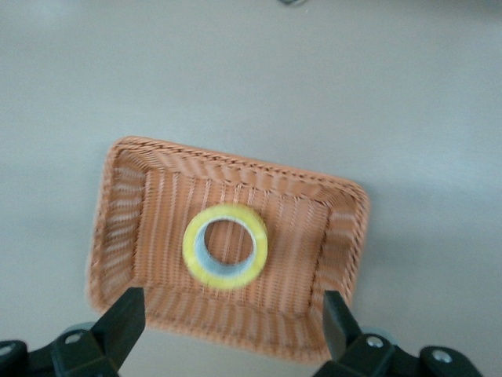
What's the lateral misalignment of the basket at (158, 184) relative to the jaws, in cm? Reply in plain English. The lateral shift required before the jaws line up with the basket at (158, 184) is 13.2cm to the left.
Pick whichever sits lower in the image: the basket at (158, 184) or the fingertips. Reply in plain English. The fingertips are lower in the image.
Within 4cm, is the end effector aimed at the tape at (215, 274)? No.
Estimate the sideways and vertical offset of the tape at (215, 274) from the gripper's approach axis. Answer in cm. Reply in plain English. In the gripper's frame, pointing the fingers straight at the tape at (215, 274) calls for a shift of 4.2cm to the left and 7.2cm down.
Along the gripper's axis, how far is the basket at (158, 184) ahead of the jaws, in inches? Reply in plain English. For the fingertips to be even with the basket at (158, 184), the arm must advance 11.5in.
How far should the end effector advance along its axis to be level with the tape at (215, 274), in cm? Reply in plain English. The gripper's remaining advance to be level with the tape at (215, 274) is 24.4cm.
